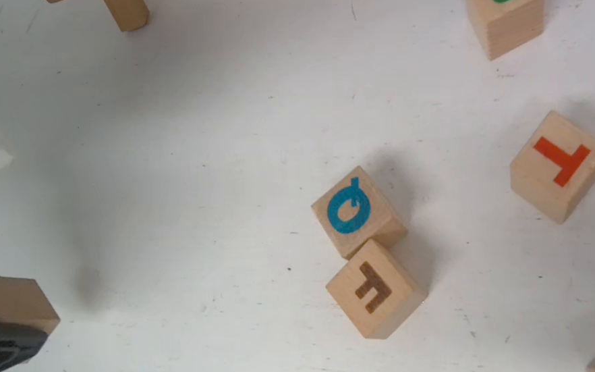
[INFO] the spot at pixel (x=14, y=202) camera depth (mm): 354
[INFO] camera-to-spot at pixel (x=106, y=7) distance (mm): 370
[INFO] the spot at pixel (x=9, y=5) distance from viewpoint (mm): 417
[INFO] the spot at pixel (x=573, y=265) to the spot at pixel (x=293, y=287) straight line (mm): 140
